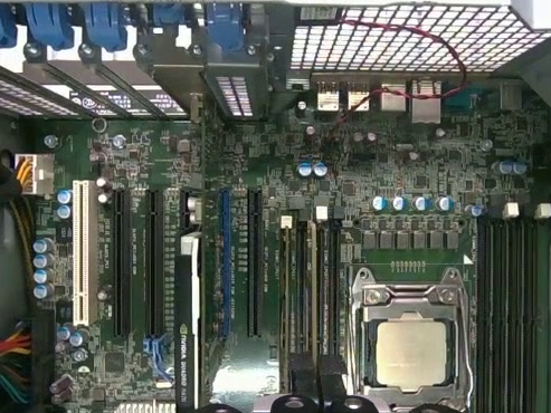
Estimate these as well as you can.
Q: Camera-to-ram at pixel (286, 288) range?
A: 27.4 cm
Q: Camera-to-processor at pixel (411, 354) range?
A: 26.9 cm
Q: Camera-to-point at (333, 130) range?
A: 27.3 cm
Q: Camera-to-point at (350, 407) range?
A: 11.2 cm
